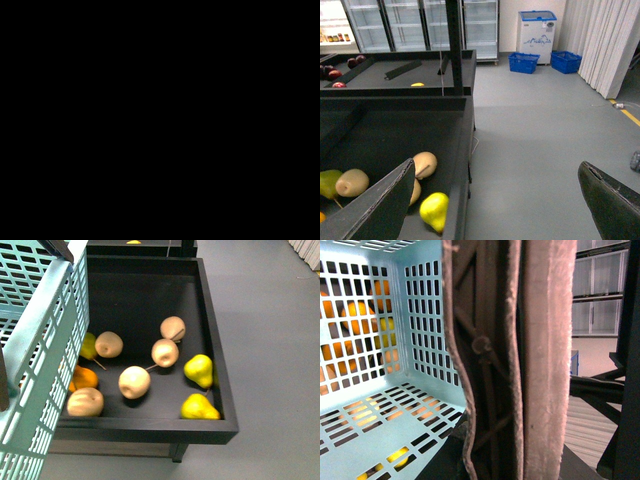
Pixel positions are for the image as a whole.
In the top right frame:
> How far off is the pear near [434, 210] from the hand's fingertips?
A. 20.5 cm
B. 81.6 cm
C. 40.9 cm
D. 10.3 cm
C. 40.9 cm
